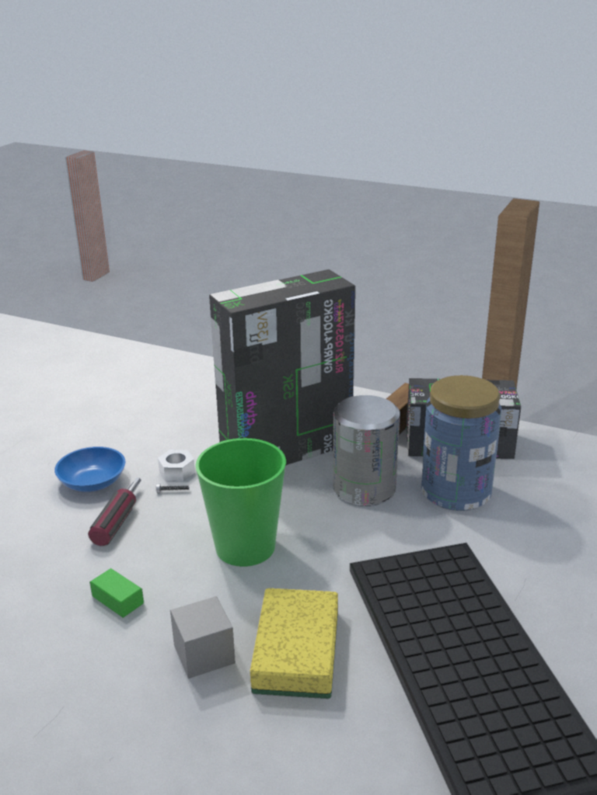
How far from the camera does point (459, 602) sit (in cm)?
84.5

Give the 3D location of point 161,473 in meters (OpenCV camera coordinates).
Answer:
(-0.167, 0.093, 1.065)

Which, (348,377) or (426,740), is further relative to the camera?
(348,377)

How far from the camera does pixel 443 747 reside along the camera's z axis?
70.0cm

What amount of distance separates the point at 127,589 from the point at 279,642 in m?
0.17

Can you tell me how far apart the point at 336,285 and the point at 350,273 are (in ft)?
10.61

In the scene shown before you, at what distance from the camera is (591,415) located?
3015 millimetres

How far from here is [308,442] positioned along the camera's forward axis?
1082 mm

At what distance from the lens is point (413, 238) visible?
463.1 cm

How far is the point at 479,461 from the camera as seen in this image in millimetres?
958

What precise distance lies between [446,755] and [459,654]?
107mm

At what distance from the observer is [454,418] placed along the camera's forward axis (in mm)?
937

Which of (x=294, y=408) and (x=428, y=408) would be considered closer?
(x=428, y=408)

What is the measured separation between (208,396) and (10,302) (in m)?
3.00

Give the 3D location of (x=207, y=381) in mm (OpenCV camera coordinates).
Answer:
(-133, -23, 1275)

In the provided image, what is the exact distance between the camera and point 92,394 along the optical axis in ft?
4.09
